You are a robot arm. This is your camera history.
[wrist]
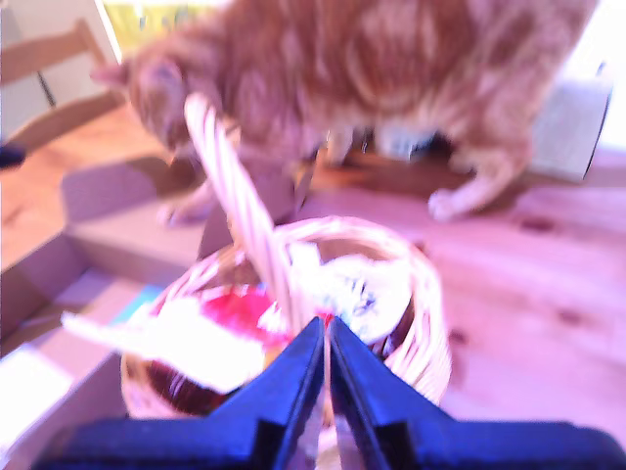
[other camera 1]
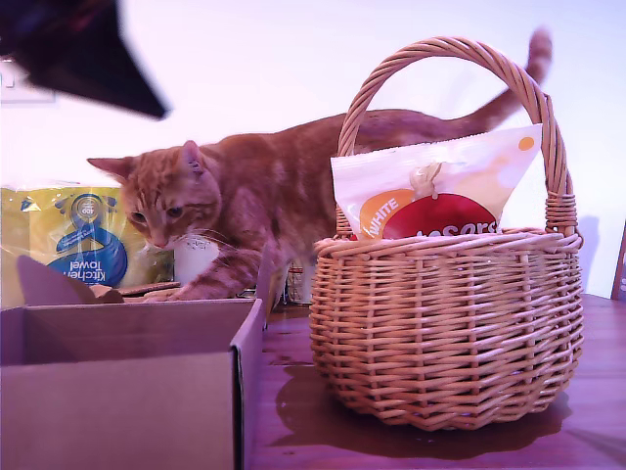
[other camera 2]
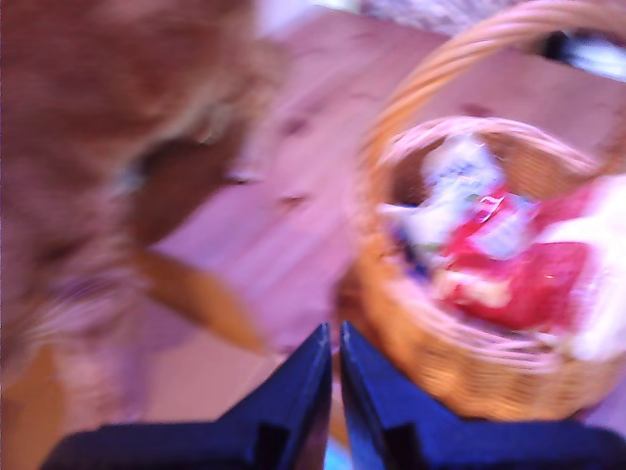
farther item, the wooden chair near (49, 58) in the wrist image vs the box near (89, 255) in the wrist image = wooden chair
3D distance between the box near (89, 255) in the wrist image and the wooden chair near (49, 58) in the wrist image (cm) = 63.1
